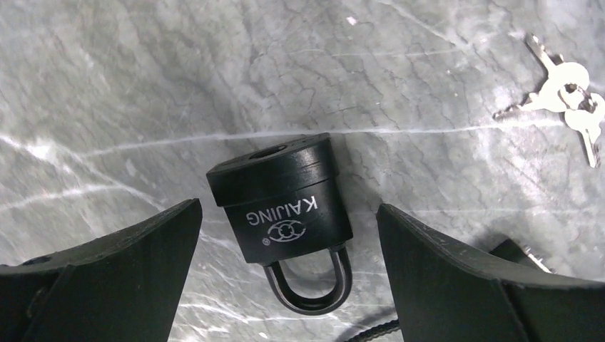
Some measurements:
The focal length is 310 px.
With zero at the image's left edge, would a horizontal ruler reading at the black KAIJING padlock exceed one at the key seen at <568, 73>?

no

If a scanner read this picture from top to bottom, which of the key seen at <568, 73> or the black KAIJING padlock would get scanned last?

the black KAIJING padlock

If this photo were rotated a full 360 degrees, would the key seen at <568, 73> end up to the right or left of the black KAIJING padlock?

right

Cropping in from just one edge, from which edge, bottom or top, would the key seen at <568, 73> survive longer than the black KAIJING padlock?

bottom

